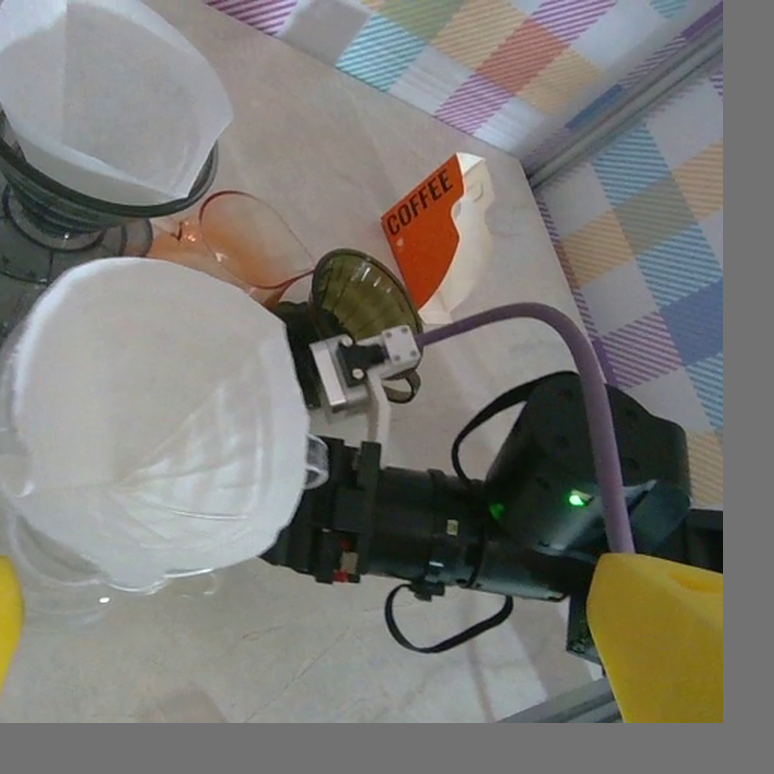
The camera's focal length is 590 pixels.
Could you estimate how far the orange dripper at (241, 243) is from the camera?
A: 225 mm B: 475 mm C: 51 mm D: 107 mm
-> B
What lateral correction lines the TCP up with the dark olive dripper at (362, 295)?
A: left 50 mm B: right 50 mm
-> B
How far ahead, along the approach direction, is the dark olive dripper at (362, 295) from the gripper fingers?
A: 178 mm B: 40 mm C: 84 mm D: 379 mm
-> D
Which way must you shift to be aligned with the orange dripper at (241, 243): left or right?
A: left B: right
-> A
